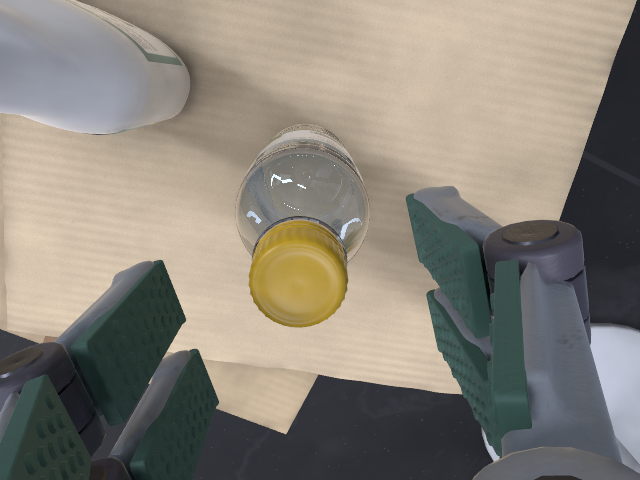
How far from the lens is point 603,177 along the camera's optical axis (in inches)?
25.65

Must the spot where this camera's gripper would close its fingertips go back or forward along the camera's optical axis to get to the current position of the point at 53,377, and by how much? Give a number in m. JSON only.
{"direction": "back", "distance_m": 0.041}

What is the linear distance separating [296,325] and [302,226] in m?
0.031

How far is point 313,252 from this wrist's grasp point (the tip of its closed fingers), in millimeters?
25

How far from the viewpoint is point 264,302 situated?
14.6 centimetres

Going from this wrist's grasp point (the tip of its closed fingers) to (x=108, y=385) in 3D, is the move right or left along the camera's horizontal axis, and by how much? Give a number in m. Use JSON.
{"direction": "left", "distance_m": 0.039}

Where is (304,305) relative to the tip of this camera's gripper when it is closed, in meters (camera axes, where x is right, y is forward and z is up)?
(-0.001, 0.020, 0.003)

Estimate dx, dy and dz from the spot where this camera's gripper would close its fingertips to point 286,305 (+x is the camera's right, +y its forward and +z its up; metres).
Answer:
(-0.006, 0.020, 0.003)

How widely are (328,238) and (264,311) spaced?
0.030 meters

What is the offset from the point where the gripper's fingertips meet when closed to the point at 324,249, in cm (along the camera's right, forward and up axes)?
(0.5, 1.4, 2.1)

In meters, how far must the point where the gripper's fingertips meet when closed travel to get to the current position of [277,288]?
0.022

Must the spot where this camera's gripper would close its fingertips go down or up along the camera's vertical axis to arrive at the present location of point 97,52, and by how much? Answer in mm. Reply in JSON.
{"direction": "up", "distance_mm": 107}

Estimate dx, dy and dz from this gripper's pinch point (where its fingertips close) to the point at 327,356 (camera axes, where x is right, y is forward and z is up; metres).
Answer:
(0.010, 0.274, -0.075)

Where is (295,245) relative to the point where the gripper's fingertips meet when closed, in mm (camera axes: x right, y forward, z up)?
(-3, 13, 22)

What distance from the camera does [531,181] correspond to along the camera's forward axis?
0.357m

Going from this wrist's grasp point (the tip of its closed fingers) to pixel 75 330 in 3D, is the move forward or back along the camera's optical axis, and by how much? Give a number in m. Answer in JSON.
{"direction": "back", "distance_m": 0.028}

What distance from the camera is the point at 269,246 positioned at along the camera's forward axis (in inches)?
5.58

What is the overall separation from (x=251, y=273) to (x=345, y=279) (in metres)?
0.029

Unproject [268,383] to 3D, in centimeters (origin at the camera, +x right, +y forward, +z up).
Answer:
(-4.5, 41.4, -12.6)

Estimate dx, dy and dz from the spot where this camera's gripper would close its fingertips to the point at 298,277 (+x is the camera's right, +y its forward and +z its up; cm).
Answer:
(-0.3, 1.7, 1.2)
